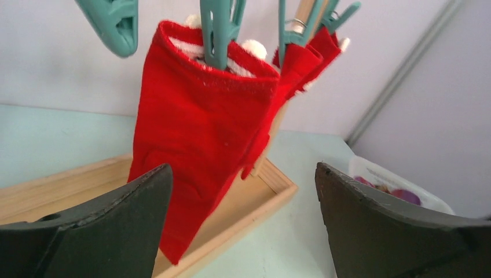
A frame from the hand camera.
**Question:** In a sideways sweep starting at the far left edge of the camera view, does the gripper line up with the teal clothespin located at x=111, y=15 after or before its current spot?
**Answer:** before

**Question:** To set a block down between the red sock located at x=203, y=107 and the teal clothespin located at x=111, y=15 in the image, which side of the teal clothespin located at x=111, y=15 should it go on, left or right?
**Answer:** right

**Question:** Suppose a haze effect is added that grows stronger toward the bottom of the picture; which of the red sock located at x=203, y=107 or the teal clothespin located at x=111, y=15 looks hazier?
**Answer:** the red sock

